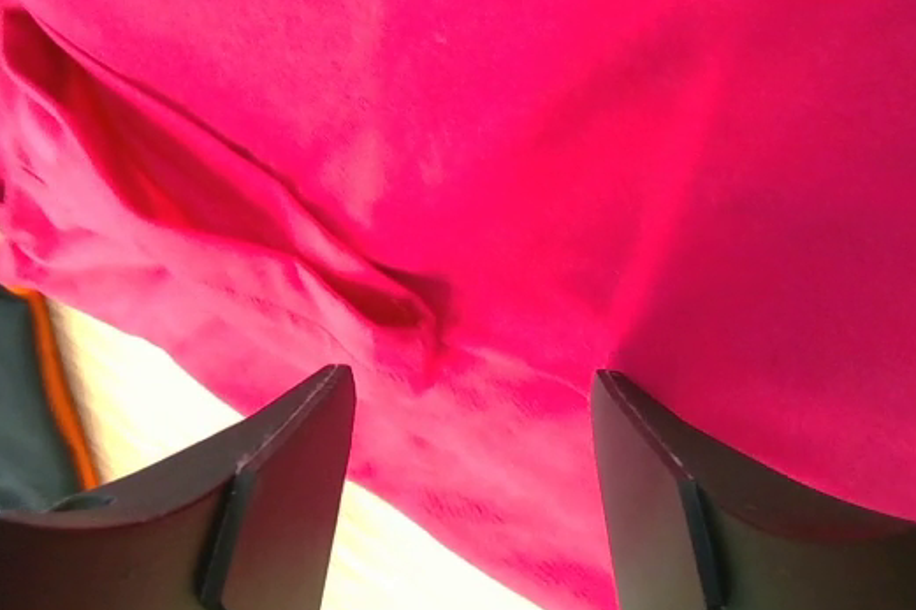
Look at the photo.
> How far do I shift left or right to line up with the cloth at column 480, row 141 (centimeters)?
Right 0.3 centimeters
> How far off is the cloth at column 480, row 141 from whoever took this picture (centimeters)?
14.3 centimeters
